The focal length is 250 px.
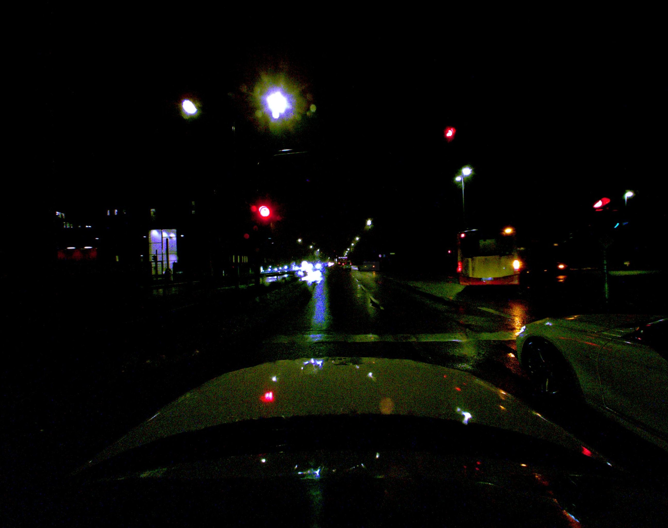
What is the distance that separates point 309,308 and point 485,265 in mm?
8521

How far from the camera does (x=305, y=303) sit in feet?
32.6

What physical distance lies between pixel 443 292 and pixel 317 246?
31559mm

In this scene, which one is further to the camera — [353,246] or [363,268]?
[353,246]

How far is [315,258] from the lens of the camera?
4234 cm

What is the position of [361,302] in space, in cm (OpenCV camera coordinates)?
(88, 154, 979)

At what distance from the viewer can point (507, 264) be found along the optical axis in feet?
36.9

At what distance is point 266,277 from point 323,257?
2509 cm

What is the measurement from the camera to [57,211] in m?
2.96

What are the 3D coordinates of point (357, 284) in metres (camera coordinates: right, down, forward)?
(1.31, 1.50, 17.40)

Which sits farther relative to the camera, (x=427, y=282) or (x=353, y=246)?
(x=353, y=246)

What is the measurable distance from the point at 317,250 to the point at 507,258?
33.1 meters

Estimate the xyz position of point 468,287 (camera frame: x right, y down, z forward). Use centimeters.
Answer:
(730, 140, 1408)

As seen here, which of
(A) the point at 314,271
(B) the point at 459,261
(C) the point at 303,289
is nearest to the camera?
(B) the point at 459,261

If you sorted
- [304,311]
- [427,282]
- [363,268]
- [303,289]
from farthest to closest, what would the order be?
[363,268], [427,282], [303,289], [304,311]

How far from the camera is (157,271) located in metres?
27.8

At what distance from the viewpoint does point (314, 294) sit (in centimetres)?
1260

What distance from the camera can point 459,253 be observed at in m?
12.2

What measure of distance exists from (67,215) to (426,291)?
1277 cm

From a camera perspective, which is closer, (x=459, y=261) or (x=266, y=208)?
(x=266, y=208)

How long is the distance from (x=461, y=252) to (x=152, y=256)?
98.3ft

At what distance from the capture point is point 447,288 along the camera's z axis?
551 inches

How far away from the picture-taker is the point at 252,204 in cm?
900
